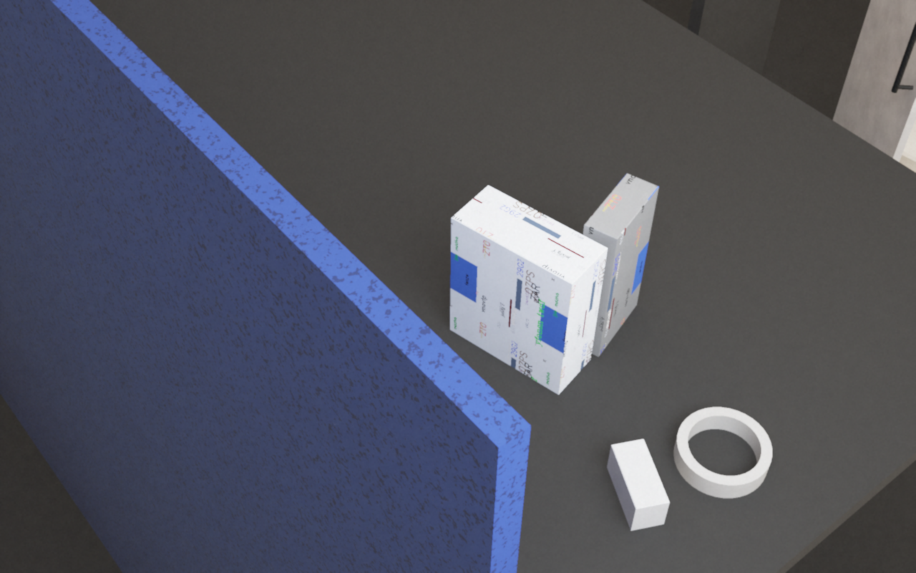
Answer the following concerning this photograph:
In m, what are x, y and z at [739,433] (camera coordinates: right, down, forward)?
(0.301, 0.157, 1.244)

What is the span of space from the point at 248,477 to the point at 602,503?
39.2cm

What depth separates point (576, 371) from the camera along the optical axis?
129.3 cm

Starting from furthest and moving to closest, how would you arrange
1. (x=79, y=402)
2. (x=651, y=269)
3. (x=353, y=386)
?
1. (x=79, y=402)
2. (x=651, y=269)
3. (x=353, y=386)

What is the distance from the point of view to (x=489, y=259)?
1.21 metres

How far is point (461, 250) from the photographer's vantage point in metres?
1.24

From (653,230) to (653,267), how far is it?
6.4 cm

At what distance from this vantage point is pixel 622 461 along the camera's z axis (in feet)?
3.85

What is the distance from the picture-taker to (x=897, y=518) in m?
2.26

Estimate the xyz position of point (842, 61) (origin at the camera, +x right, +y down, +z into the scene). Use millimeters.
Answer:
(1077, -628, 3260)

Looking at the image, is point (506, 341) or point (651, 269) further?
point (651, 269)

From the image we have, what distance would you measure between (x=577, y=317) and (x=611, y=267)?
0.06 m

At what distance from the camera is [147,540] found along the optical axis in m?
1.68

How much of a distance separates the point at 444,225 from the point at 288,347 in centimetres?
75.2

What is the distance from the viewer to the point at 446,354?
0.58 m

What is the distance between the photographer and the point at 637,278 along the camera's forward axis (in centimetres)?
132.3

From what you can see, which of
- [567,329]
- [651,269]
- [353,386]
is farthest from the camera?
[651,269]

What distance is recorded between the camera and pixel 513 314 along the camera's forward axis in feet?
4.08

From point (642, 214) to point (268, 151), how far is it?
56.3 centimetres

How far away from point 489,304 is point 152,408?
36.8 centimetres

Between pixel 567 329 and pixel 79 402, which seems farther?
pixel 79 402

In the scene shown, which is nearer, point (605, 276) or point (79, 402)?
point (605, 276)

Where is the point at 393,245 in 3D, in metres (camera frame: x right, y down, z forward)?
(-0.080, -0.051, 1.435)
